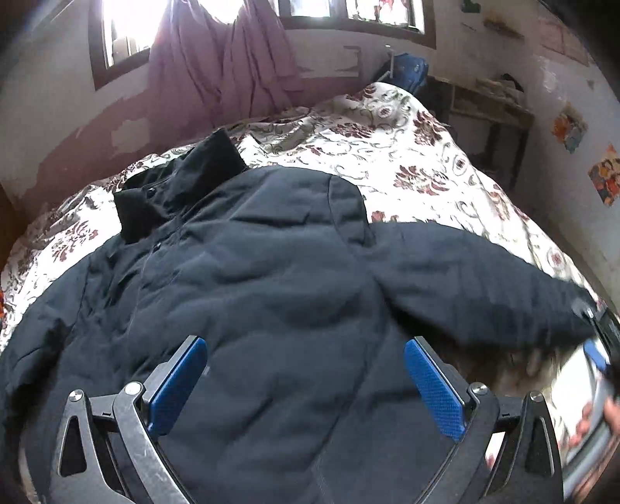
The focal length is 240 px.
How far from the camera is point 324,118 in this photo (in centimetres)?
82.6

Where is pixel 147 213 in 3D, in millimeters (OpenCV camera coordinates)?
(-248, -86, 307)

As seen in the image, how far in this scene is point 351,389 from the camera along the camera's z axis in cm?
14.8

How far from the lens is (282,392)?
145 mm

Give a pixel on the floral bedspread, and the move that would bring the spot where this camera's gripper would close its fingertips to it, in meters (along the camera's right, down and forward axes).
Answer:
[387, 154], offset (0.235, -0.363, 0.481)

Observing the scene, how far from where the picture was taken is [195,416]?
0.423 ft

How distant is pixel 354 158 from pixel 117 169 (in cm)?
111.0

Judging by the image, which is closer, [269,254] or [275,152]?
[269,254]

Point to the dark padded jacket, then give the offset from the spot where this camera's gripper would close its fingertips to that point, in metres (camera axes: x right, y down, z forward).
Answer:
(271, 294), offset (-0.029, -0.013, 0.068)

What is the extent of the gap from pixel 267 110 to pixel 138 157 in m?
0.650

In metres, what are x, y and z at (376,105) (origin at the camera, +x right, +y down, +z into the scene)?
(0.269, -0.632, 0.745)

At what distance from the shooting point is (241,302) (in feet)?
0.642

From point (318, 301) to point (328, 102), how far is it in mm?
1012

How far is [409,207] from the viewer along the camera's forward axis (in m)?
0.418

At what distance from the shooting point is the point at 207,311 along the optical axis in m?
0.192

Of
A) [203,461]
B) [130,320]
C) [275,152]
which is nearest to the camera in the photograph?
[203,461]

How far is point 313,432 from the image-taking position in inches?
4.97

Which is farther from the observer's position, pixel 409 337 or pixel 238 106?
pixel 238 106

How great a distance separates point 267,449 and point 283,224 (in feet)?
0.697
